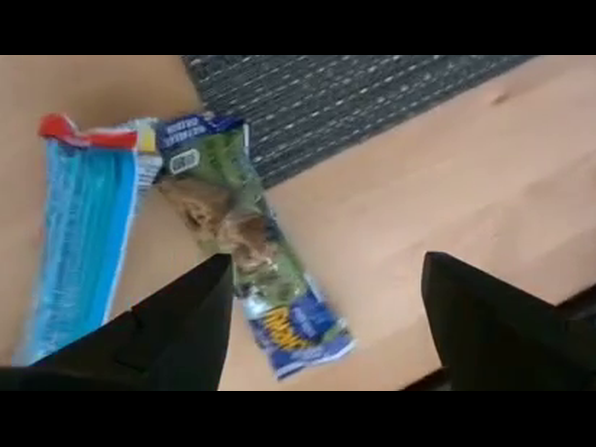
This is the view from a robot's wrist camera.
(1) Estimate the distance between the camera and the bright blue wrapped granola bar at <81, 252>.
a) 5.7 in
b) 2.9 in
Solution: a
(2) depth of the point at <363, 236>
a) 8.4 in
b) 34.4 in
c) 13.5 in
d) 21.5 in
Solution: a
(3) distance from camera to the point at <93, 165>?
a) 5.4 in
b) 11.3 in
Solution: a
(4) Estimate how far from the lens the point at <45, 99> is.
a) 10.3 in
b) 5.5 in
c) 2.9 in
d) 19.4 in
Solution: b
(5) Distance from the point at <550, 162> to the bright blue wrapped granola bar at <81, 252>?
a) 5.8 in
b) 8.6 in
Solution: b
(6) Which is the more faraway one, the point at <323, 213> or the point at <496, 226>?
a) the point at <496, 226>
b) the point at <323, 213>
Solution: a
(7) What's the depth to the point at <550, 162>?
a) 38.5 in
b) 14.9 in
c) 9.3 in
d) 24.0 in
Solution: c
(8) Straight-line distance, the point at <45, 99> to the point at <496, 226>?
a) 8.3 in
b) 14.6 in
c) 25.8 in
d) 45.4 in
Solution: a
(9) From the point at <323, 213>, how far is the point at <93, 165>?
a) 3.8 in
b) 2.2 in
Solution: a
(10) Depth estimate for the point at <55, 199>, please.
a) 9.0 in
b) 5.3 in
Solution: b
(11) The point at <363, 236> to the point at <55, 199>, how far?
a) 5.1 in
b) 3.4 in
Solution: a
